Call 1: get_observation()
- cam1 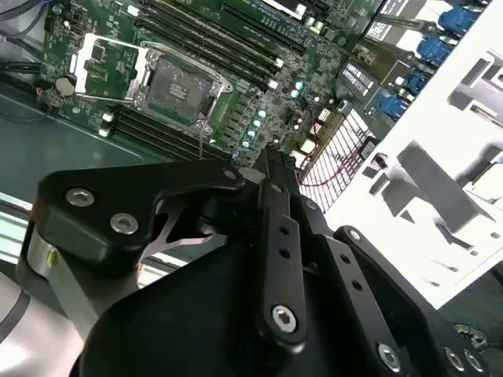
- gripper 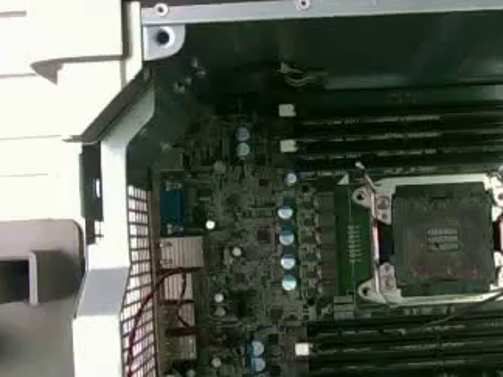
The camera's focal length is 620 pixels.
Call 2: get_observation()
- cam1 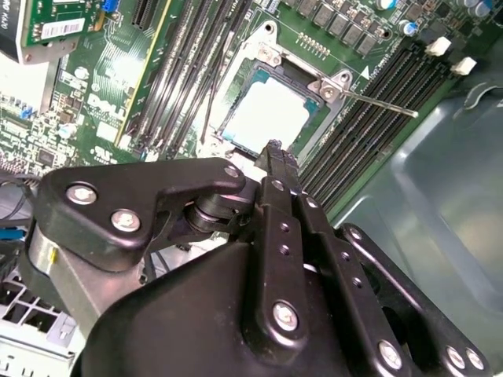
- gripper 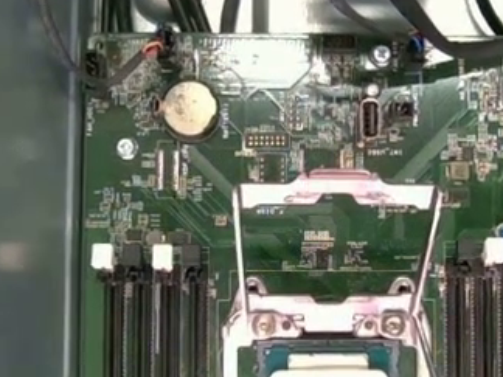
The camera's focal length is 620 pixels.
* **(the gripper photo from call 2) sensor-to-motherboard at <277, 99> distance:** 23.3 cm
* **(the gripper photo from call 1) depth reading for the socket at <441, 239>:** 35.3 cm
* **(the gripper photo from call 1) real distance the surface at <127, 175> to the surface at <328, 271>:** 15.7 cm
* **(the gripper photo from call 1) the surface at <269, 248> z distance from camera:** 36.1 cm
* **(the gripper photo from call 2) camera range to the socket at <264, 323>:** 22.0 cm
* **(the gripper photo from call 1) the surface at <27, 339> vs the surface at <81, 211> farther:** The surface at <27, 339>
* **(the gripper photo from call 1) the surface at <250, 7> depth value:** 21.9 cm
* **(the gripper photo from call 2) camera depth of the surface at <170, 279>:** 22.3 cm
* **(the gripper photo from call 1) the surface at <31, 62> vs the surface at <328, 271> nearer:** The surface at <31, 62>
